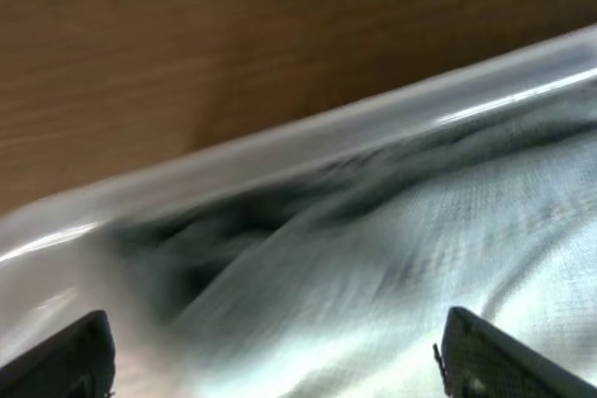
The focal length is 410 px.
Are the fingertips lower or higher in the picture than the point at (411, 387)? Higher.
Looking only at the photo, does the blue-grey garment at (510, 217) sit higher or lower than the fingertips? Higher.
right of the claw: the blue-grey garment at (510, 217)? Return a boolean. True
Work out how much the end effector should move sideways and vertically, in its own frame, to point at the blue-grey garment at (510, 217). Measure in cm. Right by 13 cm and down by 5 cm.
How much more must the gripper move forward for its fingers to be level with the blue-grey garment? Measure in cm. 13 cm.
